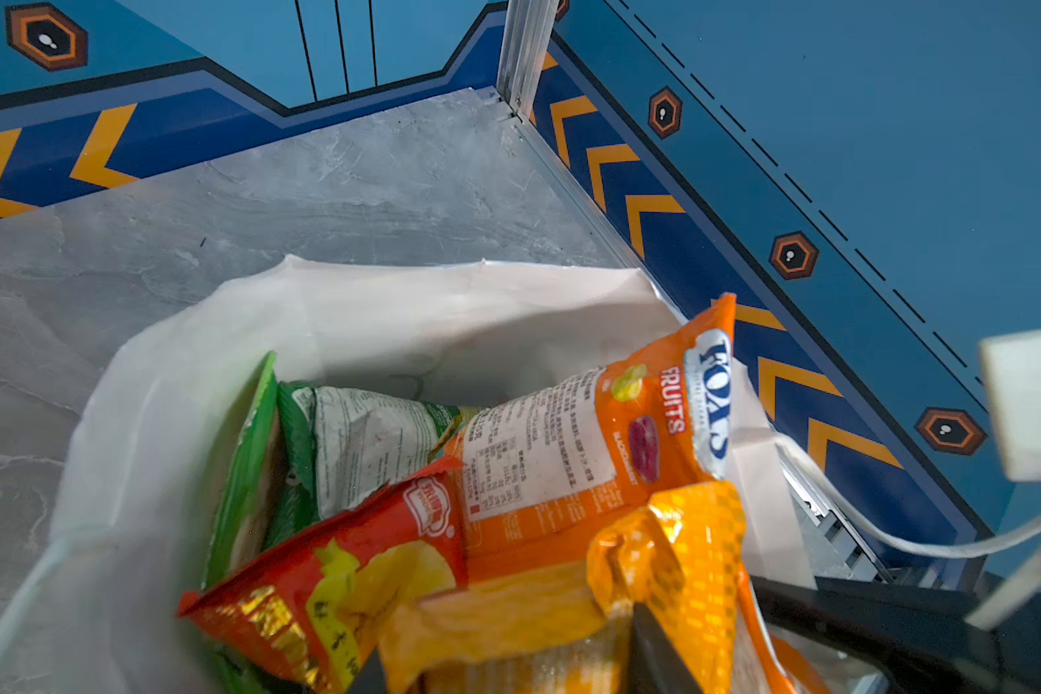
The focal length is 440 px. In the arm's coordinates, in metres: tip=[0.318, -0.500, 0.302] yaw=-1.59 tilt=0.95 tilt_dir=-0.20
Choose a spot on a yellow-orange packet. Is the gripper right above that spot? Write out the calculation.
Yellow-orange packet: pixel (659, 560)
Going straight down, the gripper lands at: (518, 634)
Error right in the image: about 0.024 m
Error up in the image: about 0.011 m
Image right, in the arm's axes = (cos(yaw), sin(yaw)) = (cos(-1.59), sin(-1.59)) = (-0.019, -1.000)
Image up, in the arm's axes = (-sin(yaw), cos(yaw)) = (1.000, -0.019)
Move = error right * image right + error up * image up = 0.024 * (-0.019, -1.000) + 0.011 * (1.000, -0.019) = (0.011, -0.024) m
Goal = tip + move = (0.318, -0.500) + (0.011, -0.024) = (0.329, -0.524) m
Length of the move = sqrt(0.011^2 + (-0.024)^2) = 0.026 m
Lined up (within 0.02 m)? 0.026 >= 0.02, so no
